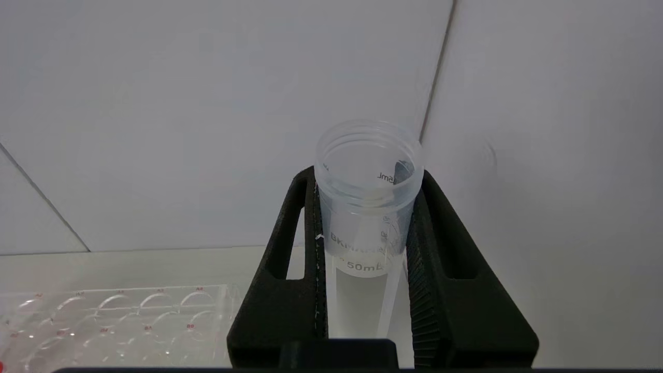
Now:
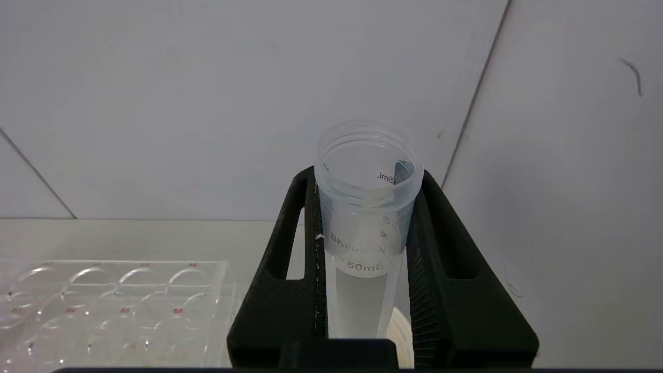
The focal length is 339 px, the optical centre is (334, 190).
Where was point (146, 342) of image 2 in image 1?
[163, 353]
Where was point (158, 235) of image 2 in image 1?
[164, 263]
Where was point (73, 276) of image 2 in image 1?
[102, 302]
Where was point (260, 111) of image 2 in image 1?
[250, 160]
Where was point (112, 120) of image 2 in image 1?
[128, 171]
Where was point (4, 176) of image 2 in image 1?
[31, 219]
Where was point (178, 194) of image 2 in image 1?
[181, 227]
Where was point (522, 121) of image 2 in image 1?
[447, 171]
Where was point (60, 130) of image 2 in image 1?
[83, 180]
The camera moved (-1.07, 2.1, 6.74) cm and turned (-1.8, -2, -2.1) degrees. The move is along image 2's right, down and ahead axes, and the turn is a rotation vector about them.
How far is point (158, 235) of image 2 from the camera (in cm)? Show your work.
In image 1: (164, 263)
Lens distortion: small
With the camera's turn undone = (164, 263) rotated by (1.8, 2, 2.1) degrees = (177, 245)
Shift in x = 177 - 158 = 19 px
Pixels from centre = 177 - 334 = -157 px
Depth = (focal length · move right - pixels from centre · move ahead) / shift = (339 · (-1.07) - (-157) · 6.74) / 19 = (-362.73 - (-1058.18)) / 19 = 695.45 / 19 = 36.6 cm
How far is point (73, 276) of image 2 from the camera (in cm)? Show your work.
In image 1: (102, 302)
Lens distortion: small
With the camera's turn undone = (102, 302) rotated by (1.8, 2, 2.1) degrees = (117, 280)
Shift in x = 117 - 73 = 44 px
Pixels from centre = 117 - 334 = -217 px
Depth = (focal length · move right - pixels from centre · move ahead) / shift = (339 · (-1.07) - (-217) · 6.74) / 44 = (-362.73 - (-1462.58)) / 44 = 1099.85 / 44 = 25.0 cm
